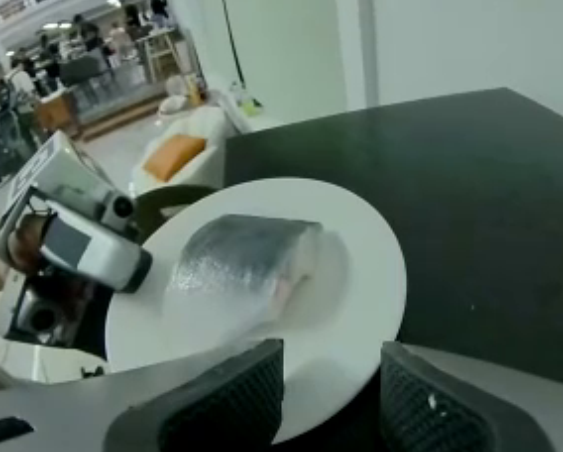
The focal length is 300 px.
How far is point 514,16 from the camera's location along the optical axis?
0.779 feet

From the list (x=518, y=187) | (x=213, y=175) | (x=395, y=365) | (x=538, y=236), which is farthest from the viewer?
(x=213, y=175)

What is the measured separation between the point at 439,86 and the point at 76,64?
4.707 metres

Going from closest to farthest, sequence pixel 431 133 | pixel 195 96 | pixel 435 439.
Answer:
pixel 435 439 → pixel 431 133 → pixel 195 96

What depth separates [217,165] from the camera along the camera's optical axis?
1.996 m

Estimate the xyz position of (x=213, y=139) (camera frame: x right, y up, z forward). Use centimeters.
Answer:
(-49.0, 60.0, 206.4)

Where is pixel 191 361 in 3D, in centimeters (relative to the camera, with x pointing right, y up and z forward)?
(-3.0, -4.4, 9.4)

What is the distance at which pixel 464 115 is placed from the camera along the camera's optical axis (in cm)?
26.5

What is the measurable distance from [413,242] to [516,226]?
7.2 centimetres

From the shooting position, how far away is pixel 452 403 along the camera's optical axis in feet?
0.217

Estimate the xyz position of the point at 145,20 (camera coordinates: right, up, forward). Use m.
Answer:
(-2.065, 2.904, 3.698)

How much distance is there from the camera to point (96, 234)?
161 mm

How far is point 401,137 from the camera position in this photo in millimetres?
255

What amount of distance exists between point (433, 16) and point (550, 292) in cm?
43.3

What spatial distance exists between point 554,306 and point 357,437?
0.397ft

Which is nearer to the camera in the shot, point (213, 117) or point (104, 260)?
point (104, 260)

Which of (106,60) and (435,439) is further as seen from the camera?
(106,60)

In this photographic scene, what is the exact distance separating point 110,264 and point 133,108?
4.218 meters

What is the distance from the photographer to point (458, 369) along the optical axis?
0.256 ft

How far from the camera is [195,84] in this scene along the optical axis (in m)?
2.553

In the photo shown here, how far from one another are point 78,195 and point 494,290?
295 millimetres

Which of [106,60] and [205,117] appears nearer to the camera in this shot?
[205,117]

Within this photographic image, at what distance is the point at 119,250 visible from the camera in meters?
0.158
